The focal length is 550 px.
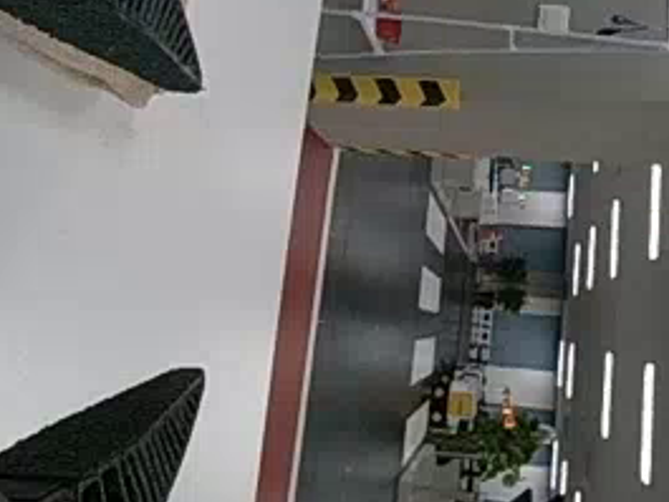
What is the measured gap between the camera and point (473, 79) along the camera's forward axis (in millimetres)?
2196

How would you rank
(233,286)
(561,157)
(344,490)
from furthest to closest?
1. (344,490)
2. (561,157)
3. (233,286)

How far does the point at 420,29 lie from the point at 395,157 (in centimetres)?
248.9

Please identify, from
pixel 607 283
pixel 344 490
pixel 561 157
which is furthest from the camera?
pixel 607 283

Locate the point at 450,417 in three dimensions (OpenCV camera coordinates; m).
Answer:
(1.755, 2.502, 8.163)

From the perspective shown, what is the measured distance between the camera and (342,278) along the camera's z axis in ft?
11.848

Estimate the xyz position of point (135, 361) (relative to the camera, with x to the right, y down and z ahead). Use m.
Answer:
(-0.141, 0.080, 0.425)

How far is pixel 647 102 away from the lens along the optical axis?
6.447 ft

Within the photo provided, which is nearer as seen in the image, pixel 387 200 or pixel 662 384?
pixel 387 200

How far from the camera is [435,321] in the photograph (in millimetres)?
7779

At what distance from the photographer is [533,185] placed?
12504mm

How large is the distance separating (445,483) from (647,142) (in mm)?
7597

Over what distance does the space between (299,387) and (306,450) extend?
43.8 centimetres

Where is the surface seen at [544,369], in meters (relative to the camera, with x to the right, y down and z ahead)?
(4.806, 2.738, 12.121)

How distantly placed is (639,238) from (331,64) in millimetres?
6041

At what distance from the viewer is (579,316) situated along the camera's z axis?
10944 mm

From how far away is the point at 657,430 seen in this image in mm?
5456

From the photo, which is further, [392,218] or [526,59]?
[392,218]

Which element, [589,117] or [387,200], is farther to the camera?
[387,200]

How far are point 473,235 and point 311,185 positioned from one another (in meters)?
8.711

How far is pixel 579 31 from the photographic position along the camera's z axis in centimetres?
206.4

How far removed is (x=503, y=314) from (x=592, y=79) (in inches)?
449.60

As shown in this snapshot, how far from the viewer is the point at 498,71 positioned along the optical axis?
7.105 feet
